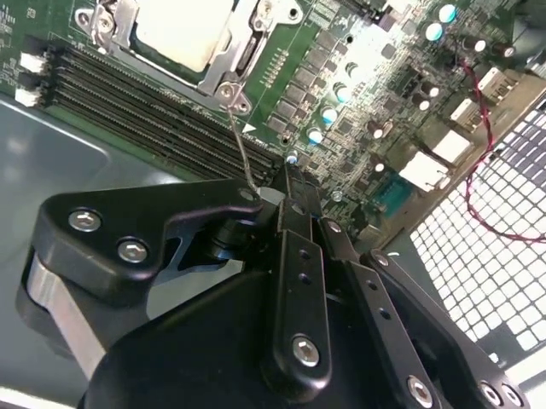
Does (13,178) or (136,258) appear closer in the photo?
(136,258)

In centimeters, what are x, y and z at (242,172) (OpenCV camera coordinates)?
(-1.8, -2.0, 21.8)

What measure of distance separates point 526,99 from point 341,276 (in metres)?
0.14

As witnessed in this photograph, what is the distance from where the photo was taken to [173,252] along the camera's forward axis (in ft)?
0.30

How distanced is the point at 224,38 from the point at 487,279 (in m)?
0.17

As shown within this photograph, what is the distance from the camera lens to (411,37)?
0.17 metres

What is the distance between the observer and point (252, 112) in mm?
198

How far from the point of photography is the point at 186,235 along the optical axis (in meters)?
0.09

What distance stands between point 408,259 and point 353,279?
0.363 ft

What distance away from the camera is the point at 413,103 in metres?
0.18

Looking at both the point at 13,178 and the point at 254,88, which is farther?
the point at 13,178

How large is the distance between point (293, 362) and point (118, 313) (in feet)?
0.12

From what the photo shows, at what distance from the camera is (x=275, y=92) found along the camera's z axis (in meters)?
0.19

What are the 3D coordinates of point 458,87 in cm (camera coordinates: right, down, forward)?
(10.3, -6.4, 18.4)

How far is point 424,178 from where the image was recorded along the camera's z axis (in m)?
0.18

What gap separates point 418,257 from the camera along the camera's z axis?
182mm

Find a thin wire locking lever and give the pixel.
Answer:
(241, 146)

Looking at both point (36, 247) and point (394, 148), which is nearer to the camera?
point (36, 247)

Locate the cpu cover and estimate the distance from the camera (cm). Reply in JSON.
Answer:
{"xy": [246, 47], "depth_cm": 17.6}
